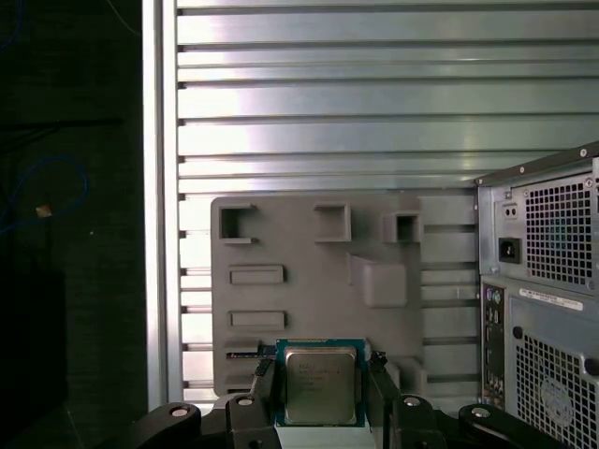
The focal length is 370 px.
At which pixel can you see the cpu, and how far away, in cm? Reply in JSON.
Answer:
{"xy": [320, 375], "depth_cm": 15.1}

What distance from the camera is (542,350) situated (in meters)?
0.29

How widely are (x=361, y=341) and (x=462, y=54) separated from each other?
0.37 m

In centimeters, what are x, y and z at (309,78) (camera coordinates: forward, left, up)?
(39.6, -1.2, 16.2)

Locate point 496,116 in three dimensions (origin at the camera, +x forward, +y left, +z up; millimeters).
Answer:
(397, -214, 122)

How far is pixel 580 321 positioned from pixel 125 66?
1.40m

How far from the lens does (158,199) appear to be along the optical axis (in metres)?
0.40

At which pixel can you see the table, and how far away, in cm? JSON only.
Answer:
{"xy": [328, 94], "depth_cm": 39.6}

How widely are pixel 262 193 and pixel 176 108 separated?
12.9cm

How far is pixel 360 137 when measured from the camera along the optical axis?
1.297 ft

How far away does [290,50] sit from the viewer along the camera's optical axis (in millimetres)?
396

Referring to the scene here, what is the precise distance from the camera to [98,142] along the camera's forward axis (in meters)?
1.25

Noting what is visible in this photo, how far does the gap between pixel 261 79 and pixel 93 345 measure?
3.919 feet

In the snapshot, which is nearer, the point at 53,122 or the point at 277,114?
the point at 277,114

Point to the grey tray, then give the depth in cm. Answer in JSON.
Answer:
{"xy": [309, 242], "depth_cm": 38.7}

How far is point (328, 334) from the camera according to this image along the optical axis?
1.265 feet

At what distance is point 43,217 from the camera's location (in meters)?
1.24

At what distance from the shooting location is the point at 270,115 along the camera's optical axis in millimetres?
396

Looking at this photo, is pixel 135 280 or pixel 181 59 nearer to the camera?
pixel 181 59

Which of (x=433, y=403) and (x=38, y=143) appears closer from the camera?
(x=433, y=403)
